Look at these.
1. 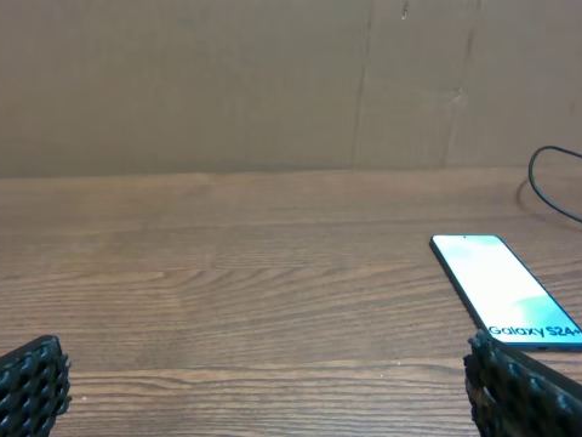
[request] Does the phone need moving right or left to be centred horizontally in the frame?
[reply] left
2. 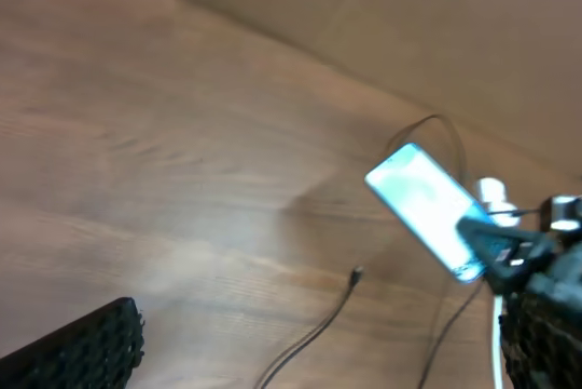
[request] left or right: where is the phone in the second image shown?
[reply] right
